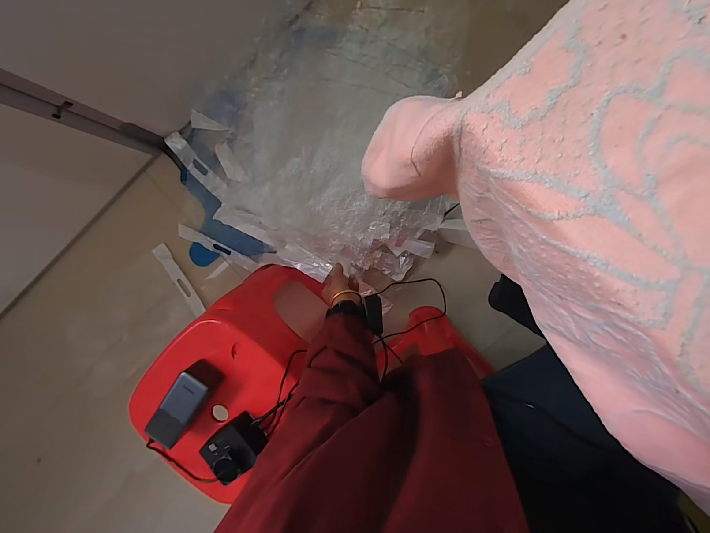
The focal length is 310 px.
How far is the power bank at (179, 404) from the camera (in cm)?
51.3
